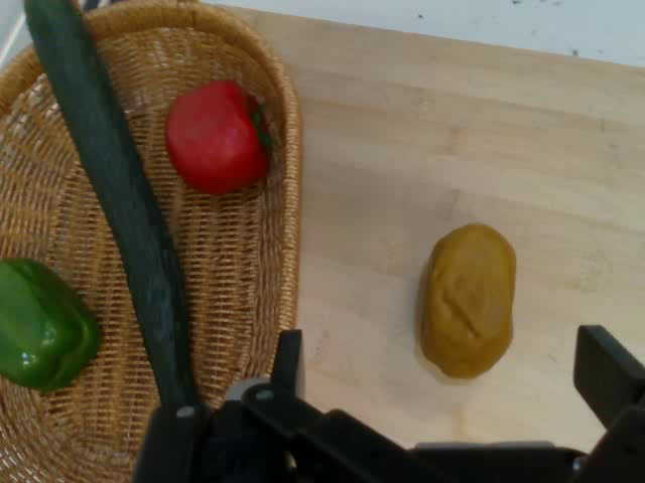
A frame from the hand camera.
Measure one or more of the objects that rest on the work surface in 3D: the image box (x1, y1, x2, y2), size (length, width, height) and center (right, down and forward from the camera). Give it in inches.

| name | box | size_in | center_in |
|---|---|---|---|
| yellow potato | [421, 224, 516, 378] | [3.3, 1.8, 2.1] | [3.4, 1.5, 14.2] |

